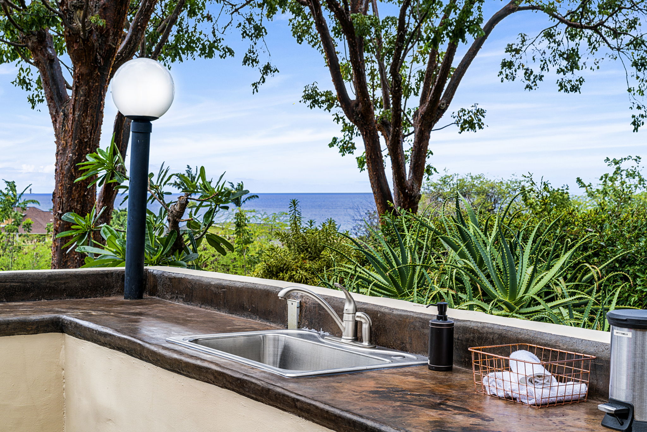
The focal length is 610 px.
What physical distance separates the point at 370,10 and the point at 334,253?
7540 mm

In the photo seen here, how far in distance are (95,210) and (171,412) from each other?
4.90 meters

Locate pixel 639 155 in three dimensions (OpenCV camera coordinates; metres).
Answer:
(5.71, -1.09, 11.05)

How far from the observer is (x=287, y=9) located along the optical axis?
438 inches

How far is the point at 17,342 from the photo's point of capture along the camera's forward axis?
9.81 ft

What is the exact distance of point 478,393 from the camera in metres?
1.90

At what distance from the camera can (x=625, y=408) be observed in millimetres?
1529

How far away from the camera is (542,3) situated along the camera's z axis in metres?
9.80

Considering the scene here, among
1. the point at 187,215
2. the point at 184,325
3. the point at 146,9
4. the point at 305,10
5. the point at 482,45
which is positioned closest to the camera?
the point at 184,325

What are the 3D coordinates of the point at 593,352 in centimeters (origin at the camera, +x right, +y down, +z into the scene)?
(85, 43, 193)

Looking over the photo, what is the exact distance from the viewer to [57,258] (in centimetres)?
684

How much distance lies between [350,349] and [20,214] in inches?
360

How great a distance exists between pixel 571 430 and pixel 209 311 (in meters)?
2.33

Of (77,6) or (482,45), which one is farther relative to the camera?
(482,45)

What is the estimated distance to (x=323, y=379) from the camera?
2004 millimetres

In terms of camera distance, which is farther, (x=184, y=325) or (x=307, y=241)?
(x=307, y=241)

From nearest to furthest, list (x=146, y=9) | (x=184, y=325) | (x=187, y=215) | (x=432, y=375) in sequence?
(x=432, y=375), (x=184, y=325), (x=187, y=215), (x=146, y=9)

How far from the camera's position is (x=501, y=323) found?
225cm

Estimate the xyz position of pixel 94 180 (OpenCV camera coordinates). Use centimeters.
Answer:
(-235, -37, 628)

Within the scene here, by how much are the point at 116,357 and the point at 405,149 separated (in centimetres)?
928

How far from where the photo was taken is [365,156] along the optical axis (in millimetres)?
10516

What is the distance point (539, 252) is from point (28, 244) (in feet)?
34.7
